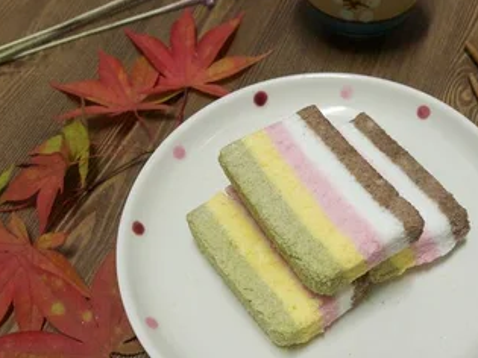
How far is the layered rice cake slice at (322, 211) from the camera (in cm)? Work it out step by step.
Opposite edges: (263, 127), (370, 270)
Real size ≈ 7.6 cm
Size in the image = √((370 − 263)² + (270 − 127)²) = 179 px
Focal length ≈ 660 px
Distance from the camera = focal length × real size ÷ size in the image = 660 × 7.6 ÷ 179 = 28.0 cm
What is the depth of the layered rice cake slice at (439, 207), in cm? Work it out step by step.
Opposite edges: (362, 112), (380, 283)
Real size ≈ 7.5 cm
Size in the image = √((380 − 362)² + (283 − 112)²) = 172 px
Distance from the camera = focal length × real size ÷ size in the image = 660 × 7.5 ÷ 172 = 28.8 cm
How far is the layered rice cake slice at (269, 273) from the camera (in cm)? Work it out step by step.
Opposite edges: (186, 217), (334, 322)
Real size ≈ 7.6 cm
Size in the image = √((334 − 186)² + (322 − 217)²) = 181 px
Distance from the camera = focal length × real size ÷ size in the image = 660 × 7.6 ÷ 181 = 27.7 cm
